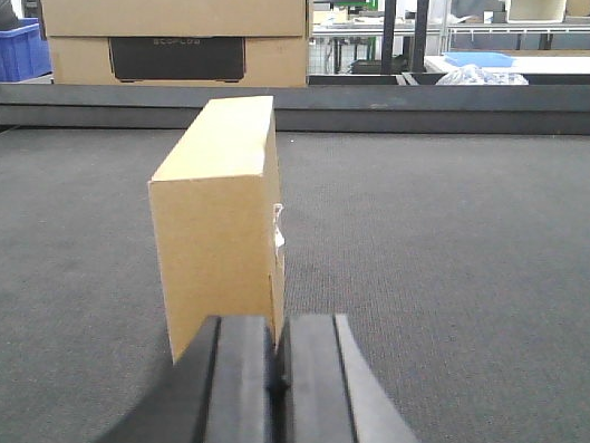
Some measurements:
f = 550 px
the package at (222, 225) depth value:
25.6 cm
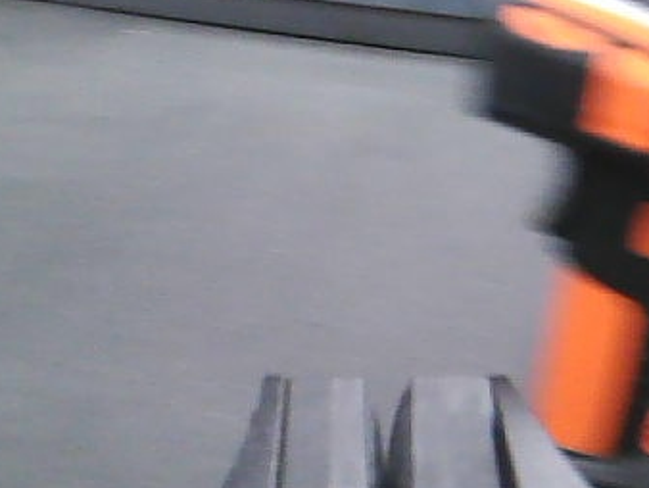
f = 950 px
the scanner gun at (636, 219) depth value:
29.3 cm
